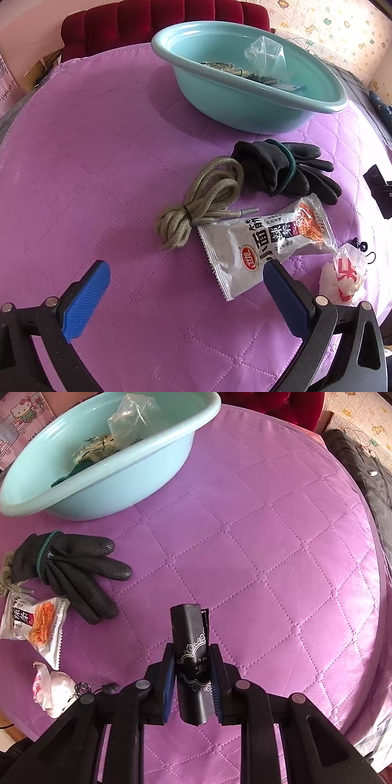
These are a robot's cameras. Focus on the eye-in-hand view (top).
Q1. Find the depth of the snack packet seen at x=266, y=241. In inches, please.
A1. approx. 6.0 inches

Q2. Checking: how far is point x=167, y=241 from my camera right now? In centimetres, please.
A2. approx. 14.6 centimetres

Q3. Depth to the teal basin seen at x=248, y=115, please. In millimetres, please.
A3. approx. 181 millimetres

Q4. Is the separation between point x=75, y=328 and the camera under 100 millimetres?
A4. yes

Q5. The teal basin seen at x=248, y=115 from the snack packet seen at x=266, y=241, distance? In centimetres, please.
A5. approx. 12.9 centimetres

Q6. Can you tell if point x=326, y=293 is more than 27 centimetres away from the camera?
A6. no

